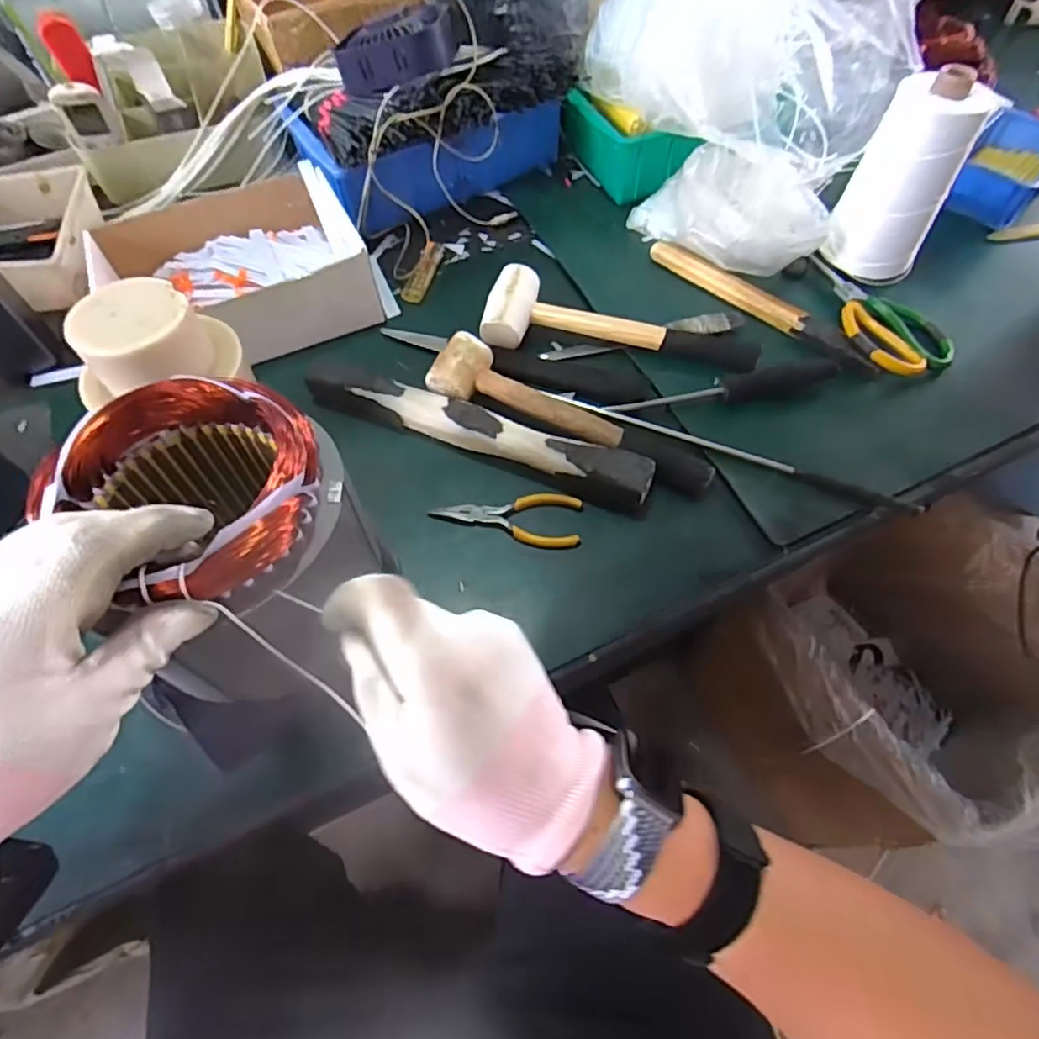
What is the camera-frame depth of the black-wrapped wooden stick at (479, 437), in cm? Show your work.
Edges: (305, 382), (649, 490)
Physical span across the view ~ 30.9 cm
Span in the image = sqrt((649 - 305)**2 + (490 - 382)**2) = 361 px
Focal length ~ 590 px
Depth = focal length * physical span / span in the image = 590 * 30.9 / 361 = 50.5 cm
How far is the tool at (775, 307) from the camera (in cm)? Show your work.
Edges: (649, 250), (876, 368)
Physical span across the view ~ 25.5 cm
Span in the image = sqrt((876 - 649)**2 + (368 - 250)**2) = 256 px
Depth = focal length * physical span / span in the image = 590 * 25.5 / 256 = 58.8 cm
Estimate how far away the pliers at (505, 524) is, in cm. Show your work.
Edges: (427, 513), (580, 544)
Physical span across the view ~ 12.6 cm
Span in the image = sqrt((580 - 427)**2 + (544 - 513)**2) = 156 px
Depth = focal length * physical span / span in the image = 590 * 12.6 / 156 = 47.7 cm
